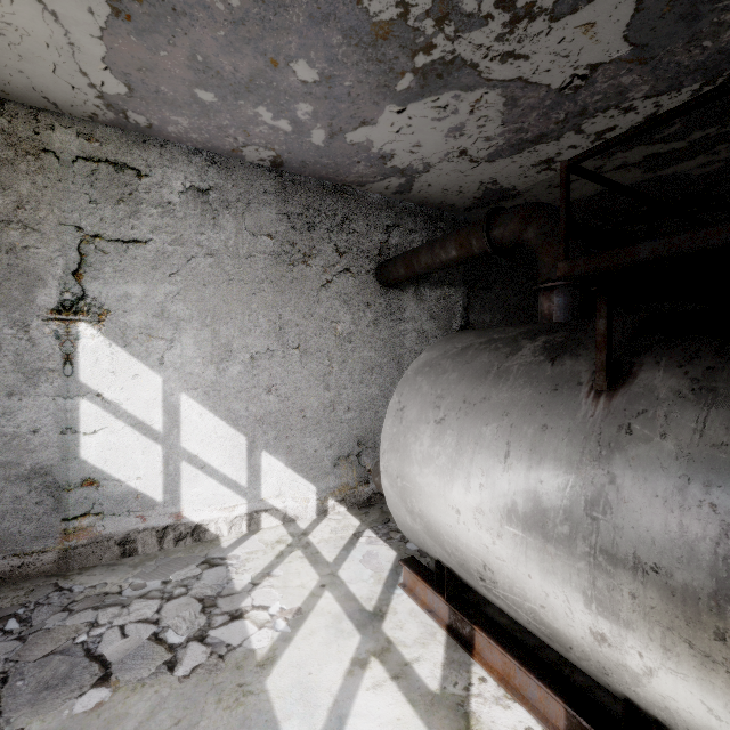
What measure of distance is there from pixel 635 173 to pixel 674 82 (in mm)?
2672

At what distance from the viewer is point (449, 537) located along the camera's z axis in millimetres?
3924

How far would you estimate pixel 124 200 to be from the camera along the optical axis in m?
5.85

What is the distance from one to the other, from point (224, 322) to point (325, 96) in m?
3.89

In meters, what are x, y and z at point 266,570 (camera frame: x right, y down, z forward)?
(-1.52, 3.16, 5.61)

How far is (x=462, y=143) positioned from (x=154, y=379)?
21.4ft

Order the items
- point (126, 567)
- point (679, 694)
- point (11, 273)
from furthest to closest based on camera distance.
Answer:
point (126, 567), point (11, 273), point (679, 694)

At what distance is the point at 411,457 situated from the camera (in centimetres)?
440

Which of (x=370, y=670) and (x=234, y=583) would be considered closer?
(x=370, y=670)

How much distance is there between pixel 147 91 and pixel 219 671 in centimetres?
718

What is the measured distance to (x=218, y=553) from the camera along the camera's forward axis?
6070 millimetres

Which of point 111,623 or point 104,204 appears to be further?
point 104,204

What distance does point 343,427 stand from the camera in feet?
25.6

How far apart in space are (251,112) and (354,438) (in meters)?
6.08

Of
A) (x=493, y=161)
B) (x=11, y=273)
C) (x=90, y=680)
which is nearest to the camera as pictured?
(x=90, y=680)

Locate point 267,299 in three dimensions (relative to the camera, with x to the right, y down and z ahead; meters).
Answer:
(-1.86, -1.25, 6.97)

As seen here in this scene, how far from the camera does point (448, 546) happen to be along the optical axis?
4000 mm

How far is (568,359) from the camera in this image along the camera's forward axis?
3295mm

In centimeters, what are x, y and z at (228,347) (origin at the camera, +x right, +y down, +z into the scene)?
(-248, -32, 665)

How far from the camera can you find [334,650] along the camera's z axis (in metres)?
4.09

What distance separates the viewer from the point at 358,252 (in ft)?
25.9

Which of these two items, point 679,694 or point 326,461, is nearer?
point 679,694

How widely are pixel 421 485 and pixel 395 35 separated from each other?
511 cm
